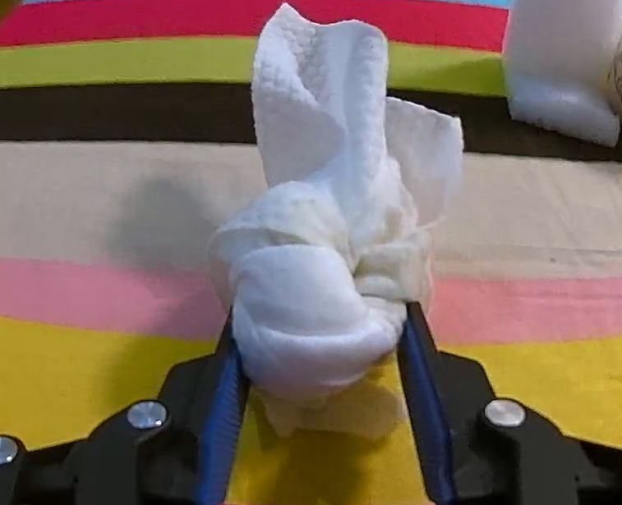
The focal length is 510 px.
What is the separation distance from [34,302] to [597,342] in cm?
17.6

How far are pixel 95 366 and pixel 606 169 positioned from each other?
209 mm

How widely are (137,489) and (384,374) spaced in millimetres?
75

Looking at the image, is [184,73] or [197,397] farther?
[184,73]

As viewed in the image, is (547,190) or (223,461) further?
(547,190)

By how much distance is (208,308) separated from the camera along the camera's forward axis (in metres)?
0.15

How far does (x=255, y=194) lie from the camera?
0.17 meters

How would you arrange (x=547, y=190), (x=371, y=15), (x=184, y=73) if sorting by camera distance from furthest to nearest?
(x=371, y=15) → (x=184, y=73) → (x=547, y=190)

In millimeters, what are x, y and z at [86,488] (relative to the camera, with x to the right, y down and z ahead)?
(-32, 34, 62)

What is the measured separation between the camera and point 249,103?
209 mm

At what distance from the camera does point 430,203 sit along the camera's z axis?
13.0 centimetres

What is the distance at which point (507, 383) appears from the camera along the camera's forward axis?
0.13 metres

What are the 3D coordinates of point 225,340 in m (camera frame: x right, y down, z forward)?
(-0.018, 0.019, 0.104)

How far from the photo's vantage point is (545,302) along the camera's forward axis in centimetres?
14.9

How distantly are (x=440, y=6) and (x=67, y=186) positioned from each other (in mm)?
242

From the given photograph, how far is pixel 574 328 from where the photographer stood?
14.3 centimetres

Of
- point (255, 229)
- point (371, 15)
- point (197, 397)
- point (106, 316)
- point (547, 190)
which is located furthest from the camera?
point (371, 15)

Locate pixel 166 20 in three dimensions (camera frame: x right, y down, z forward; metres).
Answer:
(-0.084, -0.130, 0.260)

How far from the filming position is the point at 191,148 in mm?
190

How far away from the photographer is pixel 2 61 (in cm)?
23.5

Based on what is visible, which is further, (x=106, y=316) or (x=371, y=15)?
(x=371, y=15)

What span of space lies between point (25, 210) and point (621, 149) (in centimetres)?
25.5

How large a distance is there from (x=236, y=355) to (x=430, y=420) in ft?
0.13
